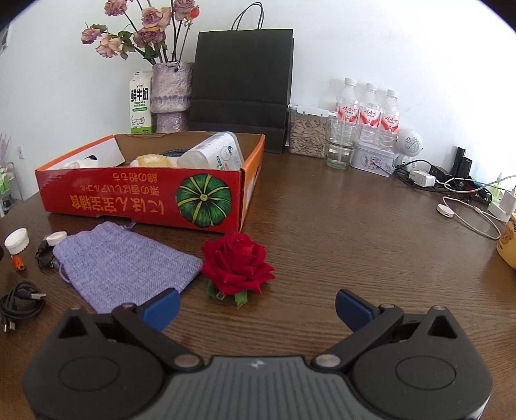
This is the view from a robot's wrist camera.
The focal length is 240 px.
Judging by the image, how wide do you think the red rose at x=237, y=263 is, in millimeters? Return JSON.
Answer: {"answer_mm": 52}
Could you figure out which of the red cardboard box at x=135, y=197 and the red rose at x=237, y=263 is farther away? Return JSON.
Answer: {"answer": "red cardboard box"}
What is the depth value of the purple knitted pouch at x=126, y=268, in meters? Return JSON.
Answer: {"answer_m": 0.202}
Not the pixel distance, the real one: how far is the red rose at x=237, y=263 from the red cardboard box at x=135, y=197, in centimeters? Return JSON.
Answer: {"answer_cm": 14.7}
